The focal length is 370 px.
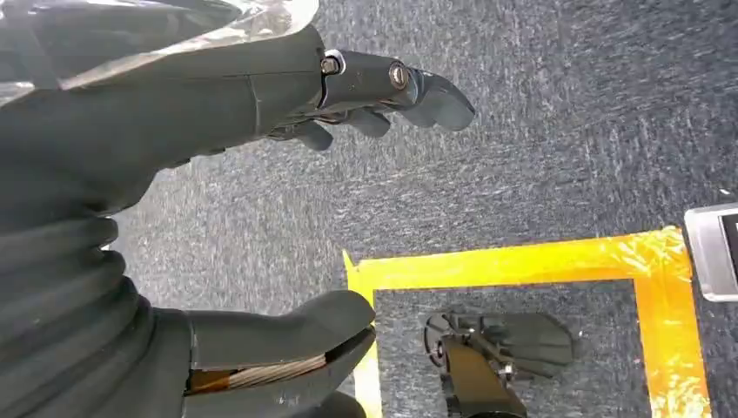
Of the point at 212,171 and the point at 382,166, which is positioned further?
the point at 212,171

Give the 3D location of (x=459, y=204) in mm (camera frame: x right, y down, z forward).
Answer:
(146, -12, 646)

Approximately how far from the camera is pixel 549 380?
0.545m

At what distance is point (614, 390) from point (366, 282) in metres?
0.433

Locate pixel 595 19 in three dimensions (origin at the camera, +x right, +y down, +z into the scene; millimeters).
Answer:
(326, -284, 546)

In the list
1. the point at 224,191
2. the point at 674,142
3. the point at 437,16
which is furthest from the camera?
the point at 224,191

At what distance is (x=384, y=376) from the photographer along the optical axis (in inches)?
27.85

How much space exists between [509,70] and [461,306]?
0.400 m

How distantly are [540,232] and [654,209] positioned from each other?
14.6 cm

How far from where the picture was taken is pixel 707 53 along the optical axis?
0.475 m

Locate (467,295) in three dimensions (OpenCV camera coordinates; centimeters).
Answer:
(15.5, 14.3, 62.8)

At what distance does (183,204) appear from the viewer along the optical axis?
1.126 meters

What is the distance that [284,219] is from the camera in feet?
2.906

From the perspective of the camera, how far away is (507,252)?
597mm

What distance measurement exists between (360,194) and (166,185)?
0.764 metres

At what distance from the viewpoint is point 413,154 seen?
70.2 cm

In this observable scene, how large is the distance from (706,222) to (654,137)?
126 mm

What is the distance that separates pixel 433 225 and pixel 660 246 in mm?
330

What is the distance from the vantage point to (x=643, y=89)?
1.667 ft

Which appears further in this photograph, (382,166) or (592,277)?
(382,166)

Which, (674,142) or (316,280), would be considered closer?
(674,142)

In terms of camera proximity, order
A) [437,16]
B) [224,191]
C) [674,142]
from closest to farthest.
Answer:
1. [674,142]
2. [437,16]
3. [224,191]

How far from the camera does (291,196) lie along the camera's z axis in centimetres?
87.8
